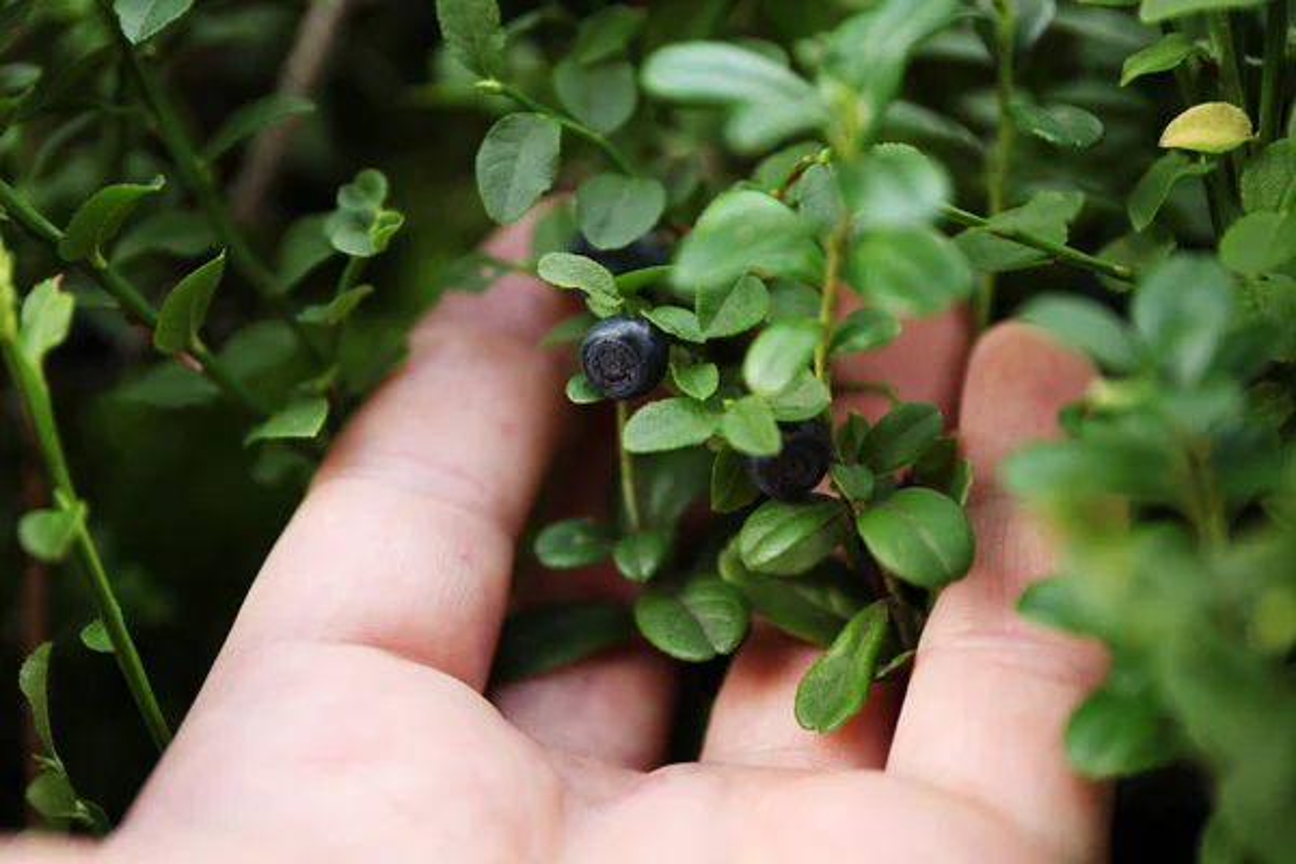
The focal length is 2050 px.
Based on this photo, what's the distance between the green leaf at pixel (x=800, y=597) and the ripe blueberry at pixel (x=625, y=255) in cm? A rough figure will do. The ripe blueberry at pixel (x=625, y=255) lies at a distance from the green leaf at pixel (x=800, y=597) of about 4 cm.
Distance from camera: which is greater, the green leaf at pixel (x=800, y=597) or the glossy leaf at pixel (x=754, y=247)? Of the green leaf at pixel (x=800, y=597) and the glossy leaf at pixel (x=754, y=247), the camera is farther from the green leaf.
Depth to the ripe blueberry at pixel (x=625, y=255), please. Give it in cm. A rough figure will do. The estimated depth of the ripe blueberry at pixel (x=625, y=255) from the camera is 19 cm.
